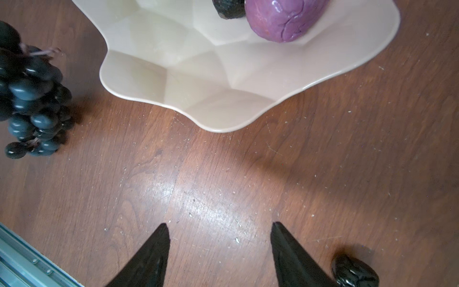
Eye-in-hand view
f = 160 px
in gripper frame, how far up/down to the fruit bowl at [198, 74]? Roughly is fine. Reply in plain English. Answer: Move 7 cm up.
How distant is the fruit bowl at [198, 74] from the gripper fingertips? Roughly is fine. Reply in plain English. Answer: Looks like 13 cm.
